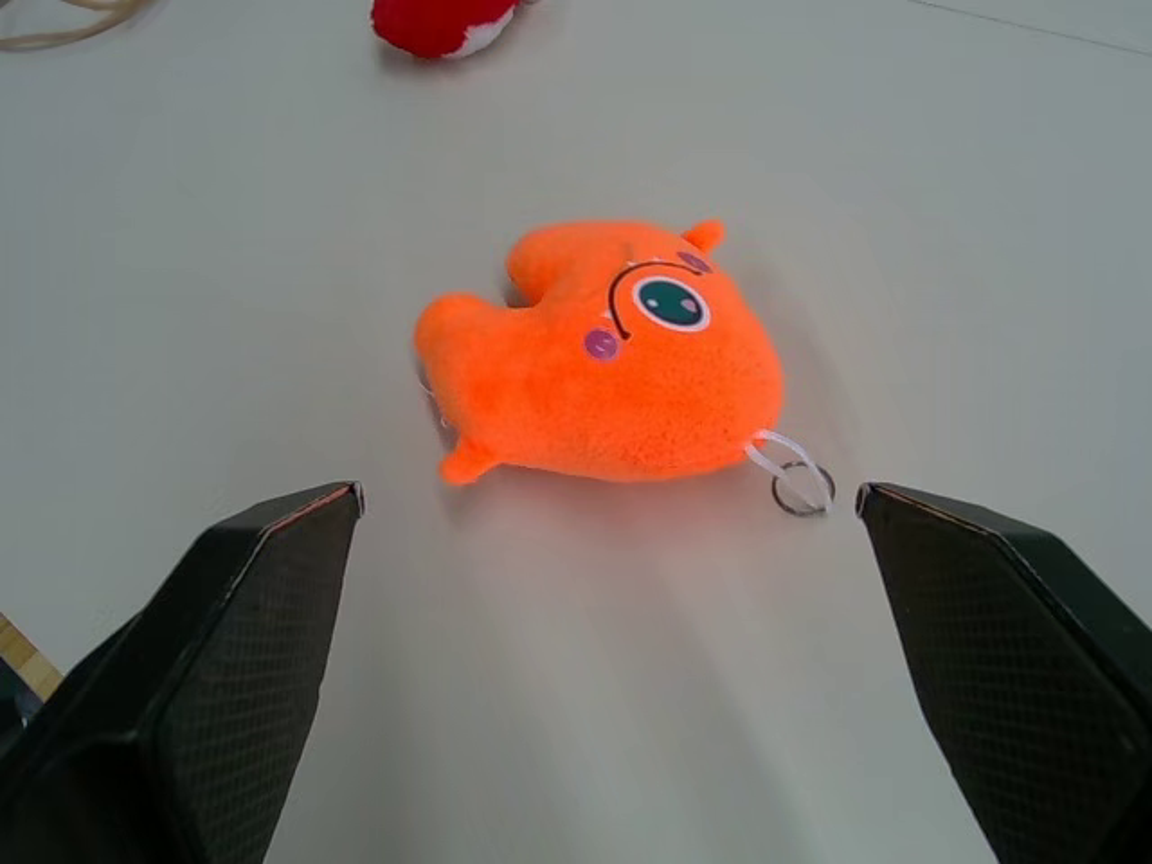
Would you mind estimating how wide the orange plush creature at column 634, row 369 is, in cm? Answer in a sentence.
A grasp on the orange plush creature at column 634, row 369 requires a jaw opening of about 10.0 cm.
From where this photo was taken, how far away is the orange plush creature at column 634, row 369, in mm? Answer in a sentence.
The range from the camera to the orange plush creature at column 634, row 369 is 185 mm.
